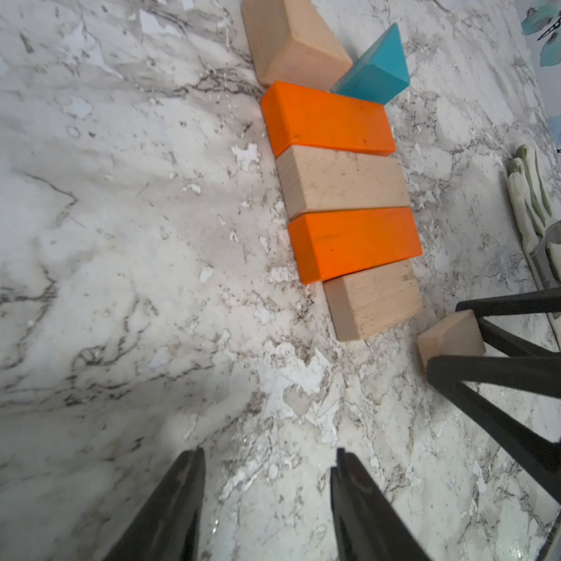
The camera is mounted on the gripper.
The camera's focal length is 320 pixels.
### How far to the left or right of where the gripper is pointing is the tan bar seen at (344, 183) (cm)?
4.1 cm right

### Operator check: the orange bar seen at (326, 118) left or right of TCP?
right

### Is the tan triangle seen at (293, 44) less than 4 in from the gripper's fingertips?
no

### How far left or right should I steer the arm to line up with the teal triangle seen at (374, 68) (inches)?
2.4 in right

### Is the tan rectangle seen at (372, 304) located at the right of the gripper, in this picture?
yes

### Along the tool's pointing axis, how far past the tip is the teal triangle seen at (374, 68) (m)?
0.139 m

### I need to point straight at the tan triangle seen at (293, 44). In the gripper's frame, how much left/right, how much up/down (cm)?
1.3 cm right, 11.3 cm up

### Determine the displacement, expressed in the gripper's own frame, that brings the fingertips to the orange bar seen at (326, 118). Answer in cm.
3.2 cm right, 8.6 cm up, 11.6 cm forward

